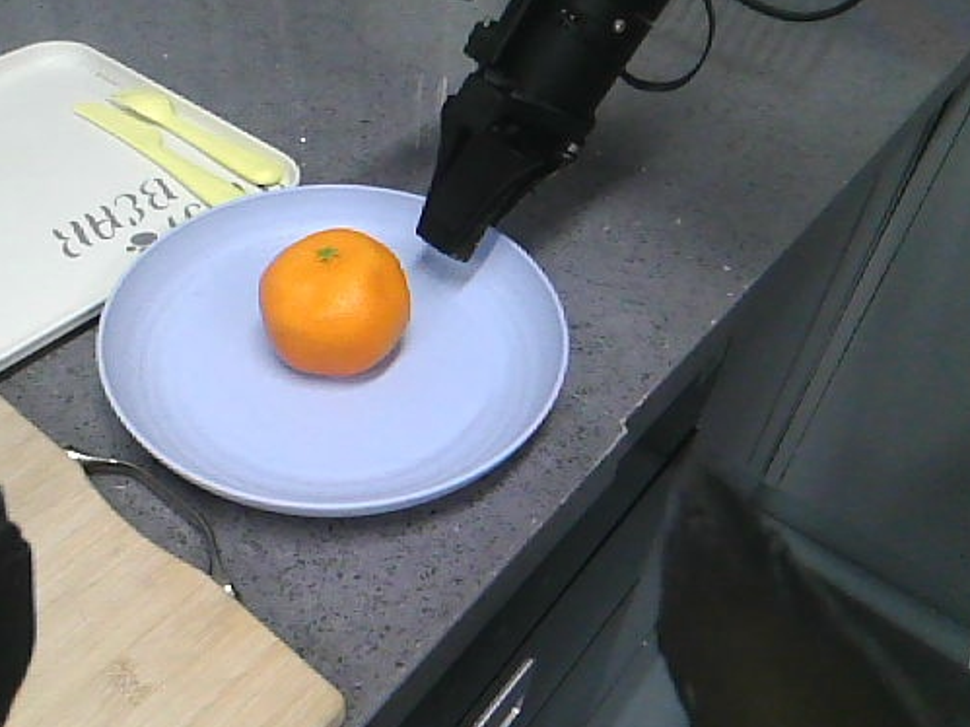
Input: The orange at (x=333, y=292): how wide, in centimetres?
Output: Approximately 7.1 cm
